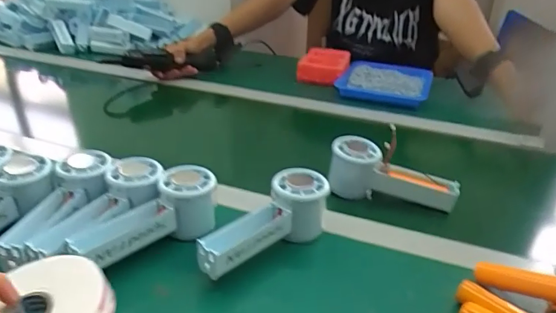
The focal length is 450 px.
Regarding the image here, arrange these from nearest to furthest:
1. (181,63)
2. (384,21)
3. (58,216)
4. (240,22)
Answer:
(58,216), (181,63), (240,22), (384,21)

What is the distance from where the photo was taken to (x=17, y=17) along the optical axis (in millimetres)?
1099

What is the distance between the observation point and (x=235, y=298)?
1.311 ft

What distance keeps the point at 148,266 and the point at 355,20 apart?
3.196 ft

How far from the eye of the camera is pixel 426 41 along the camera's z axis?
118.0 centimetres

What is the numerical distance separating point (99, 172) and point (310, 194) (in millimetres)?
221

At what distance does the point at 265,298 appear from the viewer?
0.398m

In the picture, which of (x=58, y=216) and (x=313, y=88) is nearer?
(x=58, y=216)

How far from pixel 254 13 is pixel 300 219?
0.724 m

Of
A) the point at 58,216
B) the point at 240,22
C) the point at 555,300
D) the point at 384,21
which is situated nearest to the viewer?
the point at 555,300

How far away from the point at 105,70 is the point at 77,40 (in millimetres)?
184

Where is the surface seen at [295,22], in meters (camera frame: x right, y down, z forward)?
(0.049, -0.365, 1.220)

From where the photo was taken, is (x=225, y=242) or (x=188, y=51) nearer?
(x=225, y=242)

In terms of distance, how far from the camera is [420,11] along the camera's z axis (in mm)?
1101

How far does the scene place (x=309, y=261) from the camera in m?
0.443

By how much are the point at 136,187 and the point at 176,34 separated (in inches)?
30.11

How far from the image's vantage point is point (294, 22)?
1.215 m

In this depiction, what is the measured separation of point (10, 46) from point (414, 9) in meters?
0.989

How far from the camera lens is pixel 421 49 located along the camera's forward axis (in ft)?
3.923

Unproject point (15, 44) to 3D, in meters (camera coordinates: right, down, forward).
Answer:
(-0.636, -0.271, 1.082)

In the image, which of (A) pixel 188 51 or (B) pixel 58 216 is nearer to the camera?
(B) pixel 58 216

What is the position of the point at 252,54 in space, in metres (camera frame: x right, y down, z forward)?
(-0.062, -0.245, 1.077)

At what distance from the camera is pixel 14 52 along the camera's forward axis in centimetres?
105.6
